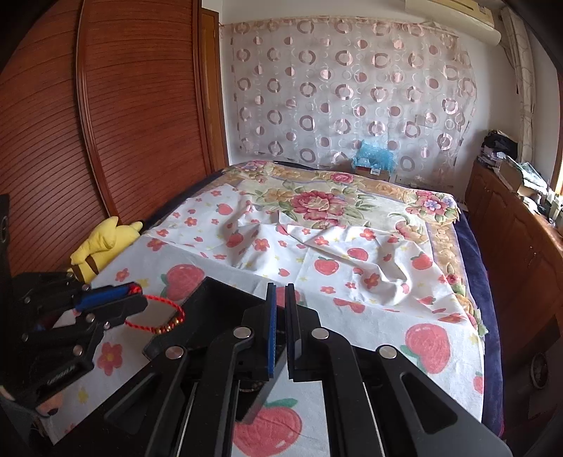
- Estimate how far the spot at (294, 320) lies from the spot at (204, 101) in the physical scene. Answer in a sentence.
- They're about 135.0 cm apart.
- Estimate how far the spot at (109, 185) lies from the spot at (208, 223) in the physical scene. Answer in a sentence.
- They're about 48.2 cm apart.
- Estimate how far the spot at (191, 160) lies from the spot at (157, 228) in the physical scene. Answer in a sentence.
- They're about 59.0 cm apart.
- Does the spot at (208, 223) or the spot at (204, 101) sit farther from the camera? Tell me briefly.
- Looks like the spot at (204, 101).
- Estimate depth: the spot at (109, 185). Tell me briefly.
- About 67.9 cm.
